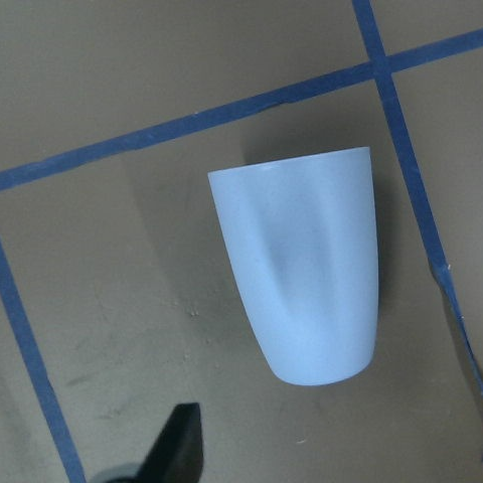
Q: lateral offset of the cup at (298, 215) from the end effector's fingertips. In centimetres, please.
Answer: Compared with the fingertips, the cup at (298, 215) sits off to the side by 1.6 cm left.
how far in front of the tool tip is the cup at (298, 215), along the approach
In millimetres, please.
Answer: The remaining forward travel before the fingers are even with the cup at (298, 215) is 43 mm.
